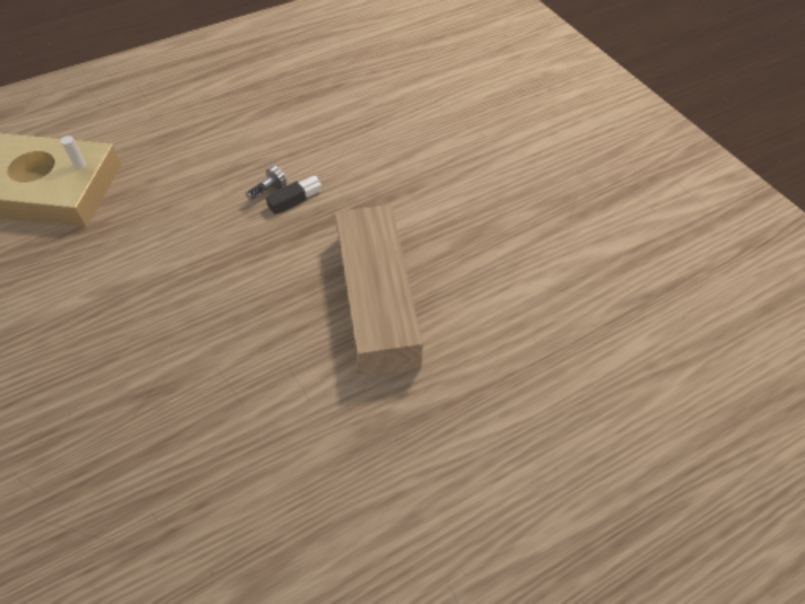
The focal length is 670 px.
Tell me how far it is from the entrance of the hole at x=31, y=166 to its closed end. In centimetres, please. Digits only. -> 1.6
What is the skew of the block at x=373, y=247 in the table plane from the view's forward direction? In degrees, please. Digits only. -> 10
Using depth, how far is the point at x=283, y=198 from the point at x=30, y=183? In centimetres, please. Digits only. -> 19.6
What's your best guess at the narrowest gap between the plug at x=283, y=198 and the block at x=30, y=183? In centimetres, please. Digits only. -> 13.4
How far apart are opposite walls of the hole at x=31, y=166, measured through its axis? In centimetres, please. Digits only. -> 3.6
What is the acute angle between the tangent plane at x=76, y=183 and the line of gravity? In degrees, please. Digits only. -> 90
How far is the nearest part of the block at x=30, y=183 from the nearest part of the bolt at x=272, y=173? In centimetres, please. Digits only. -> 11.7
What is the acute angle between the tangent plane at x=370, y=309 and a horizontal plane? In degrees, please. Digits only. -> 0
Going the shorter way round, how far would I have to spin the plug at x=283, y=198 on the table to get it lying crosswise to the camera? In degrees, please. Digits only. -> 36
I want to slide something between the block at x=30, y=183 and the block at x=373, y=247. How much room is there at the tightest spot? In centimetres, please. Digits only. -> 19.7
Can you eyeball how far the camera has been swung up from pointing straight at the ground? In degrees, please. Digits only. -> 36
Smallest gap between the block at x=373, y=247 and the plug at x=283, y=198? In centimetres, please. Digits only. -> 4.8
